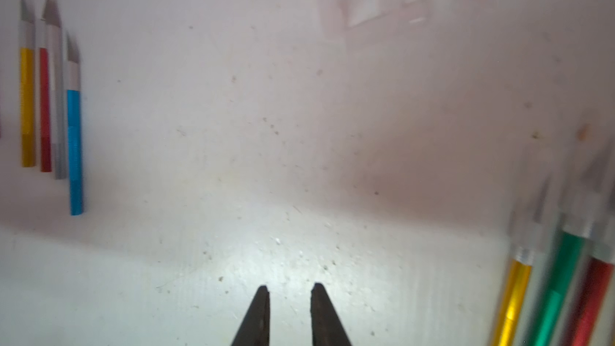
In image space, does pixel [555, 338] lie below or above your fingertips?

Below

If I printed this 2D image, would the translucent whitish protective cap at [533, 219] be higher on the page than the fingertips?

Yes

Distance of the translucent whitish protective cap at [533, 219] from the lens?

0.127 meters

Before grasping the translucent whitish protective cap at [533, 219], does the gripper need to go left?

No

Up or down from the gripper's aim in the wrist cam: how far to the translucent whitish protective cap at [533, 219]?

0.005 meters up

